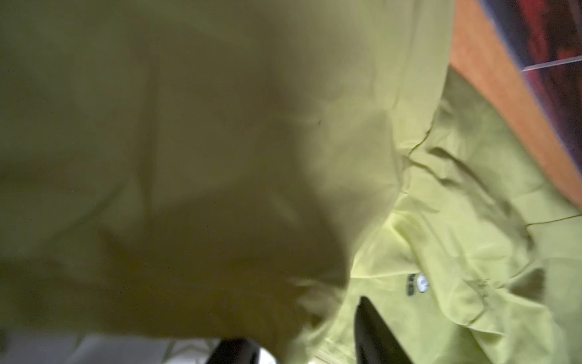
Prompt: The surface at (348, 345) and the surface at (415, 352): which is further from the camera?
Response: The surface at (415, 352)

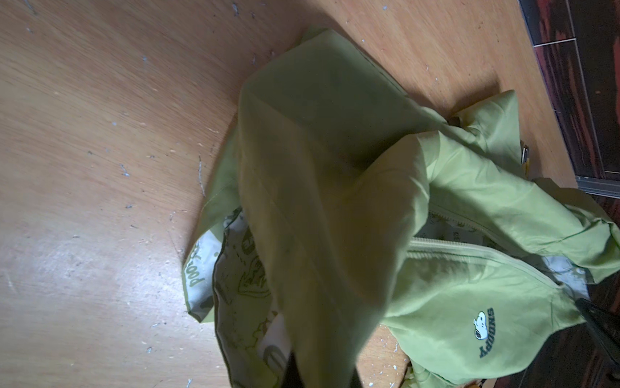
Prompt: The surface at (167, 142) and the surface at (529, 113): which is further from the camera?
Response: The surface at (529, 113)

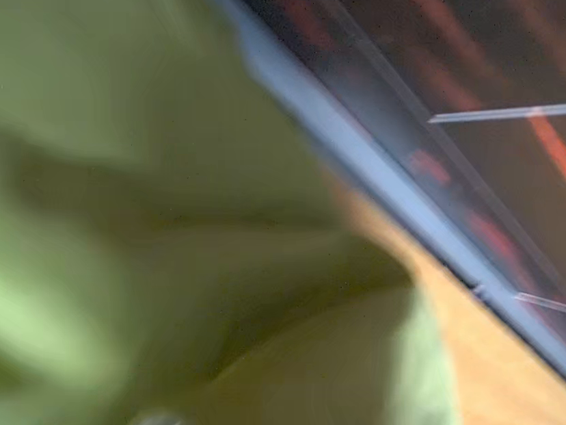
Prompt: The surface at (563, 274) and the surface at (369, 68): which is further from the camera?
Response: The surface at (563, 274)

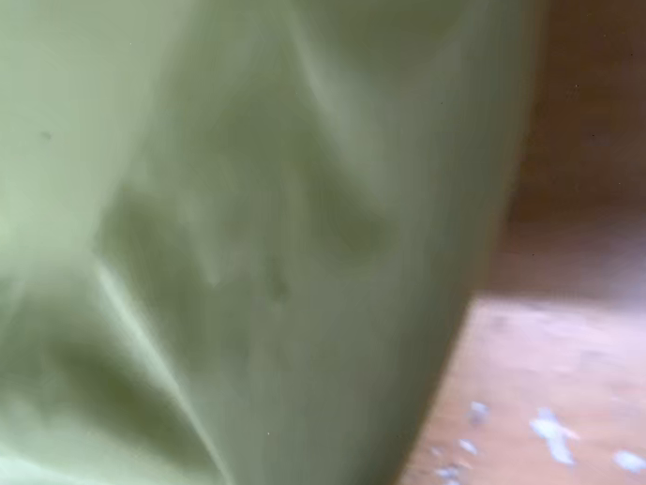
Prompt: The surface at (515, 434) and the surface at (79, 44): which is further from the camera?
Response: The surface at (515, 434)

